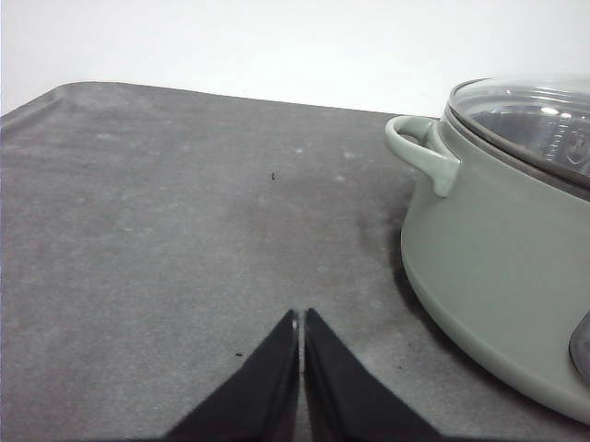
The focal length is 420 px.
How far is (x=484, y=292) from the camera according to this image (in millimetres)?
230

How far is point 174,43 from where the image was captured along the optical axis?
65.9 centimetres

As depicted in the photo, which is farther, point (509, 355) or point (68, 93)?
point (68, 93)

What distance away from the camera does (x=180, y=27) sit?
0.647 metres

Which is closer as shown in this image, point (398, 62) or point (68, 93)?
point (68, 93)

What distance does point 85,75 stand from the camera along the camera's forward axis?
0.679 m

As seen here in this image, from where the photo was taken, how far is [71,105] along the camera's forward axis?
1.927ft

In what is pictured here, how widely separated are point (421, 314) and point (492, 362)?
0.073 metres

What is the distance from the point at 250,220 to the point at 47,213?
0.566 feet

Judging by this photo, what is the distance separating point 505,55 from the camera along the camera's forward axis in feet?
2.246

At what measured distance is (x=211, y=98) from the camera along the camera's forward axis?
692 mm

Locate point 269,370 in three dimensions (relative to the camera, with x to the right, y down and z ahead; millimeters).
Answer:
(-7, 27, 76)

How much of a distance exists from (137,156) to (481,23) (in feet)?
1.805

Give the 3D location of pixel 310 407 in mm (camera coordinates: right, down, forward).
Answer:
(1, 44, 99)

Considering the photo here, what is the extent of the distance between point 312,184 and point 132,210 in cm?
18.7

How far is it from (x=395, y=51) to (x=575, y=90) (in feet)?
1.238

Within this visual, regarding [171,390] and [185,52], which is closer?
[171,390]

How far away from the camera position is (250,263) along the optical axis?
13.22 inches

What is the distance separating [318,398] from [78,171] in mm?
429

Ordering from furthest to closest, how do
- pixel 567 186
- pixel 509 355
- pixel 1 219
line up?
1. pixel 1 219
2. pixel 509 355
3. pixel 567 186

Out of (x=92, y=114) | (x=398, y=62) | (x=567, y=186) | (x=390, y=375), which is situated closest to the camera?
(x=567, y=186)

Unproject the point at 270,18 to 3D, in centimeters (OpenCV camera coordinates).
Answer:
(-5.6, -30.9, 64.4)

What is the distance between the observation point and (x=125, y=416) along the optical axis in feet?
0.713
